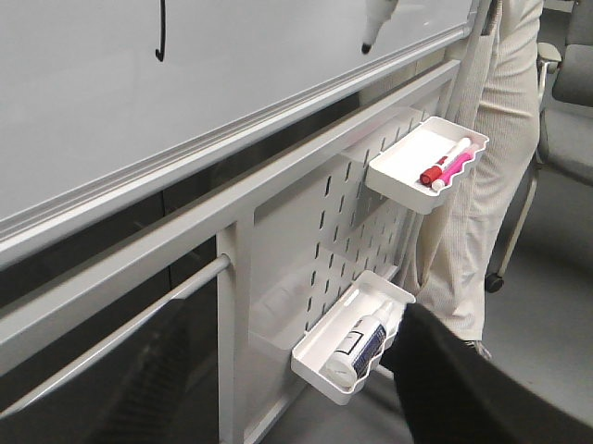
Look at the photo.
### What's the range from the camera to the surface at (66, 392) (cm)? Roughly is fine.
7 cm

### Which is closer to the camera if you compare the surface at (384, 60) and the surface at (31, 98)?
the surface at (31, 98)

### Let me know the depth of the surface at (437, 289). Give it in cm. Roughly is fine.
102 cm

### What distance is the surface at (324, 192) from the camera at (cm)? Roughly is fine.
46 cm

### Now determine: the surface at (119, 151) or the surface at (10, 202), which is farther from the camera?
the surface at (119, 151)

